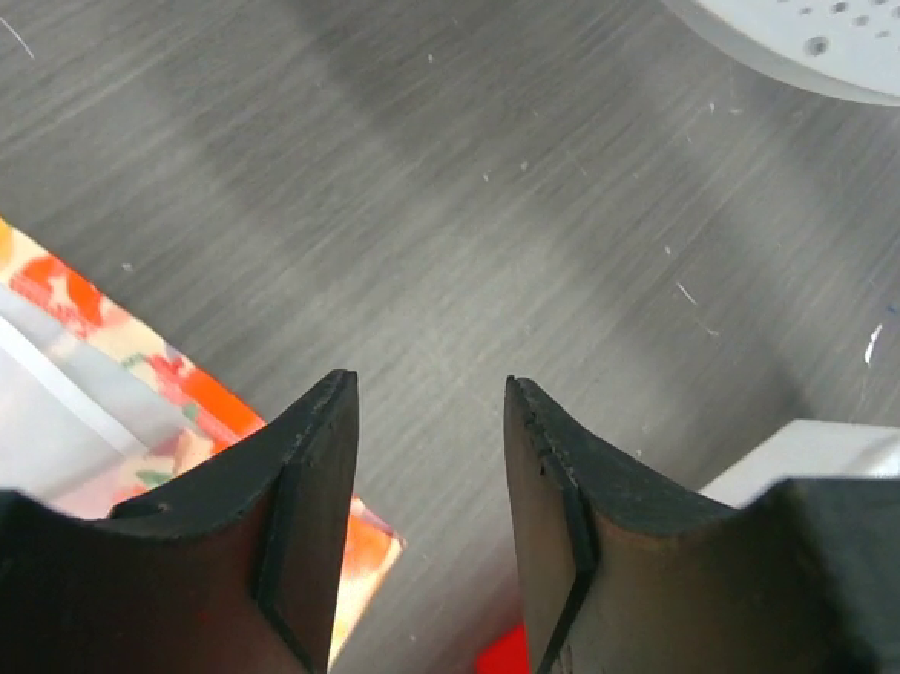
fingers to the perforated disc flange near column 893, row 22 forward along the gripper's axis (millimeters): 37
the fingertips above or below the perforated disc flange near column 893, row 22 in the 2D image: below
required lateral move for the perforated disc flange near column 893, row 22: right
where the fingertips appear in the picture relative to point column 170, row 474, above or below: above
